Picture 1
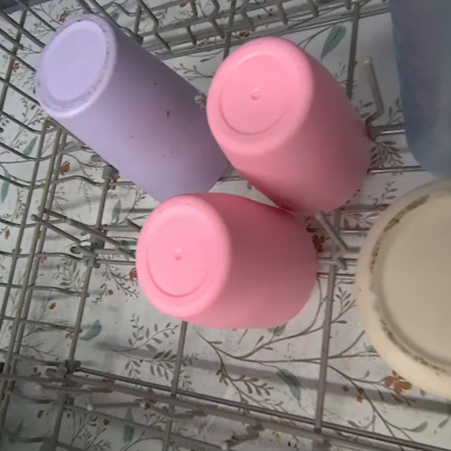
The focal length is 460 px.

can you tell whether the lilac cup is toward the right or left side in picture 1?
Left.
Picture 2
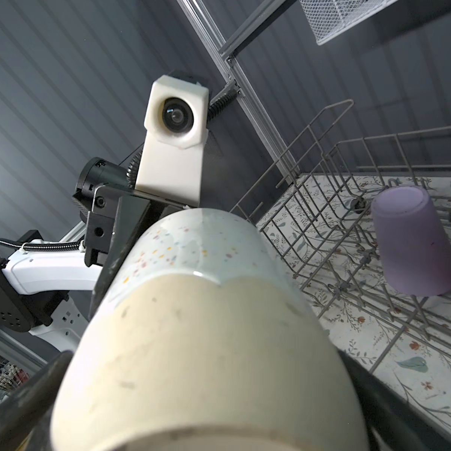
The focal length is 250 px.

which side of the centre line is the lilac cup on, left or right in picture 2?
Right.
